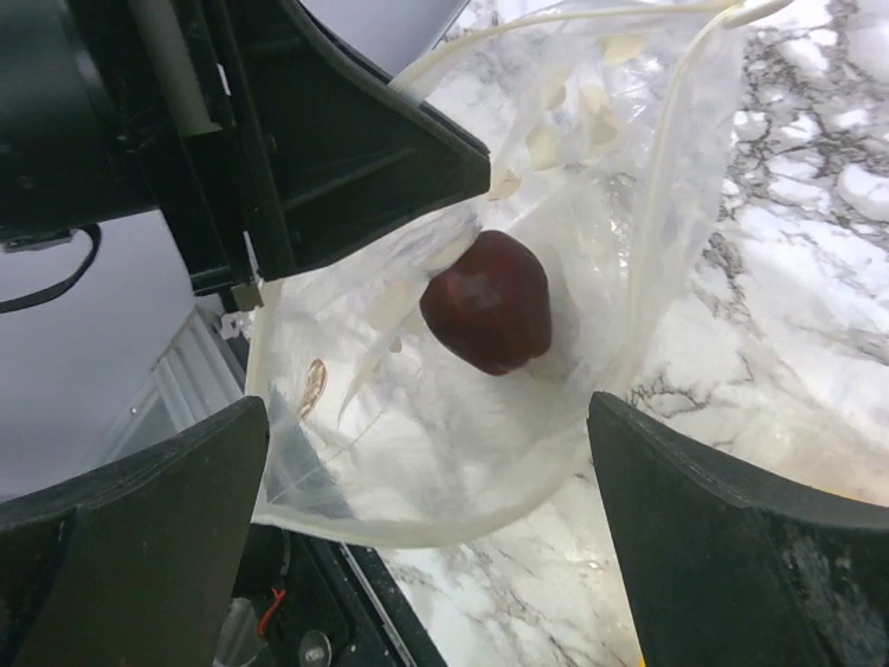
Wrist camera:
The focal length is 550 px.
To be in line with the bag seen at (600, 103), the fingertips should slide 119 mm right.
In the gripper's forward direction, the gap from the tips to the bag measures 301 mm.
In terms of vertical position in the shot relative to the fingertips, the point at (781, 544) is further down.
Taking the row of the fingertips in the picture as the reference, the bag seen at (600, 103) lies above it.
